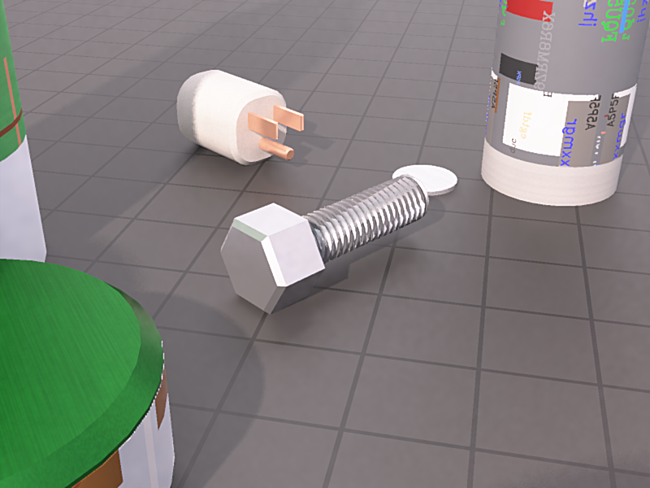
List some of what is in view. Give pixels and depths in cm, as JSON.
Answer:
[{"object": "charger", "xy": [236, 117], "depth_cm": 30.9}]

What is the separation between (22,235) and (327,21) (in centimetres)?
33.7

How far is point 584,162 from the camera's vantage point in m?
0.288

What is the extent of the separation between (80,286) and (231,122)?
0.144 meters

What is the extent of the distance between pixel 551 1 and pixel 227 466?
0.179 meters

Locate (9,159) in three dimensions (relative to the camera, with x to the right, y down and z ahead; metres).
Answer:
(-0.087, -0.023, 0.228)

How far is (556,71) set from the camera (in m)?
0.274

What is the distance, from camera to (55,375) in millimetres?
151

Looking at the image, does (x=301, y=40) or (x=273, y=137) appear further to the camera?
(x=301, y=40)

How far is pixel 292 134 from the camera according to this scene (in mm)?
355

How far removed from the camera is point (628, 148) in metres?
0.344

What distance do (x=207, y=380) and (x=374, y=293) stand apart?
6.0 cm

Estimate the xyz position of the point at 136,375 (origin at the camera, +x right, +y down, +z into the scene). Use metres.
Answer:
(-0.035, 0.024, 0.152)

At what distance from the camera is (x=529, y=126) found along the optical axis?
0.286 m

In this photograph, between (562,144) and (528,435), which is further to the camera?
(562,144)

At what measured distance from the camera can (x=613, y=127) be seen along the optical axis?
0.285 metres

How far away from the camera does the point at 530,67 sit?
0.278 meters
